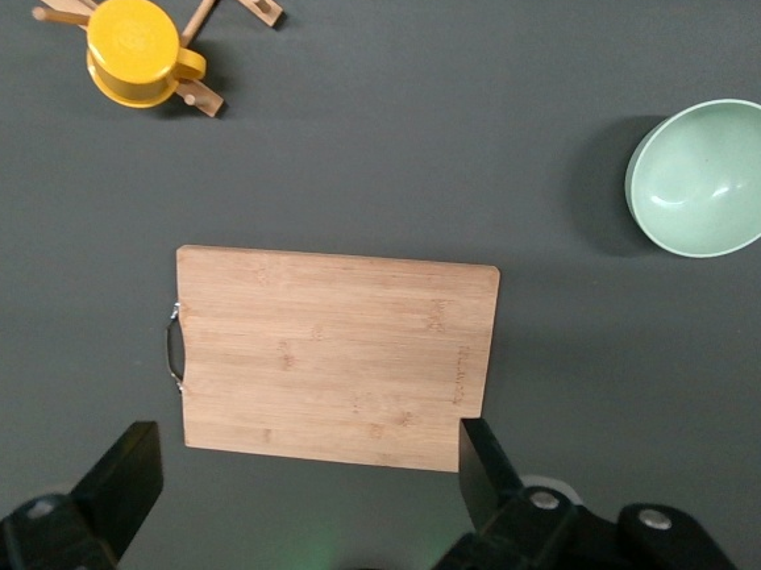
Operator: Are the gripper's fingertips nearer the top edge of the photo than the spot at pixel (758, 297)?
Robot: no
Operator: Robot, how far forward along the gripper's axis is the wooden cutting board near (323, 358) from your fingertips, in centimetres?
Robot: 37.8cm
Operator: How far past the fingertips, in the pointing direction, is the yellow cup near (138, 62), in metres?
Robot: 0.248m
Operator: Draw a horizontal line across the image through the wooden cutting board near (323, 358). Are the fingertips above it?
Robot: no
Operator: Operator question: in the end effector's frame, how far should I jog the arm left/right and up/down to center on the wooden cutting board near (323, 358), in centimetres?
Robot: 1.2cm left, then 7.7cm down
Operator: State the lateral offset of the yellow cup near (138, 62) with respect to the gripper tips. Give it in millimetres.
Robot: 149mm left
